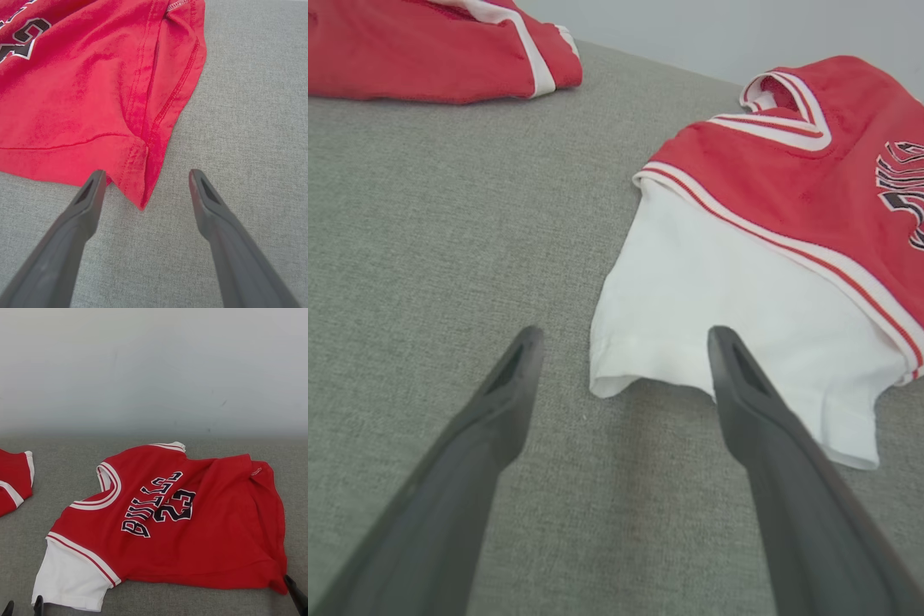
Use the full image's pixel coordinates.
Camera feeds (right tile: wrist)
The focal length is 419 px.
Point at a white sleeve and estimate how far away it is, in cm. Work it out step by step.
Pixel: (757, 300)
Edge pixels: (604, 282), (905, 372)
Span in the image = √((905 − 604)² + (372 − 282)²) = 314 px
True span ≈ 11.9 cm
Depth = focal length × true span / span in the image = 419 × 11.9 / 314 = 15.9 cm
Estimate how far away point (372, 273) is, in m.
0.156
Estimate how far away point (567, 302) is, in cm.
16.2
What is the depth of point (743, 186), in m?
0.201
